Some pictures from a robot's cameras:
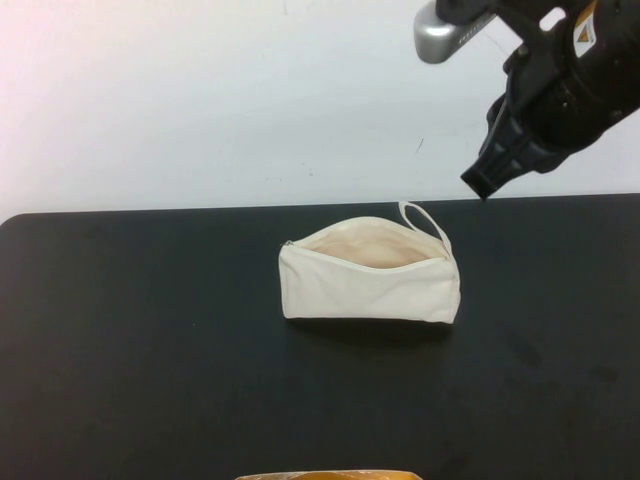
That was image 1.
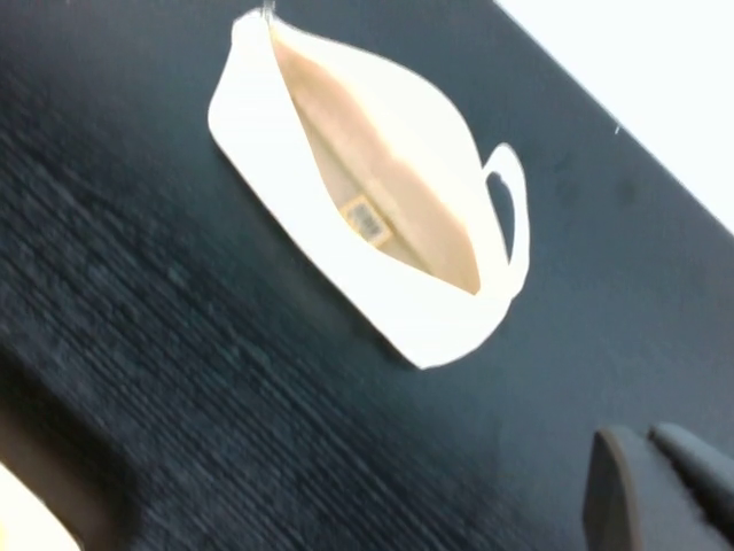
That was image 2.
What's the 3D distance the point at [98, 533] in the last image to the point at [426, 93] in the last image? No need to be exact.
~11 inches

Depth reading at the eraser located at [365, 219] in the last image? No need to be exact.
~17 inches

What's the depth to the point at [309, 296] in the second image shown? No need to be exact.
~17 inches

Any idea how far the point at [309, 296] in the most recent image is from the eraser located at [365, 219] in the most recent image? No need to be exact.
~2 inches

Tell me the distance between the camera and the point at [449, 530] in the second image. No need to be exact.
~16 inches

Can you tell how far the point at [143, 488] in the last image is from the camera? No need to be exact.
~15 inches

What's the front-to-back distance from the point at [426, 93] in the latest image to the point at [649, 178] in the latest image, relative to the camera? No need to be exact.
~6 inches

